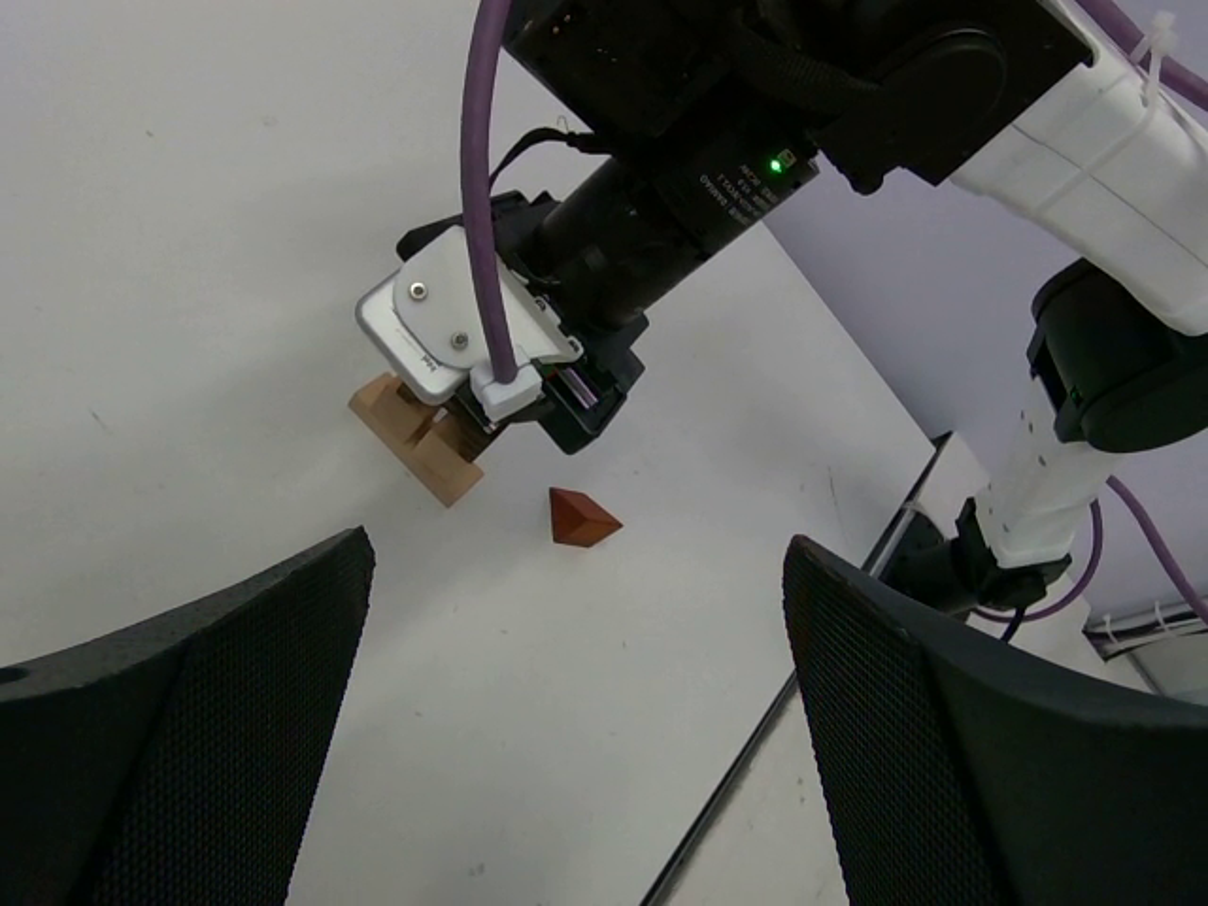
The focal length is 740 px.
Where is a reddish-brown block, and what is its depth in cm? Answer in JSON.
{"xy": [580, 520], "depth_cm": 48.0}
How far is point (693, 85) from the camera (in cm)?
23.2
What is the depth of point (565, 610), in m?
0.48
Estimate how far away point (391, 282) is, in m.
0.24
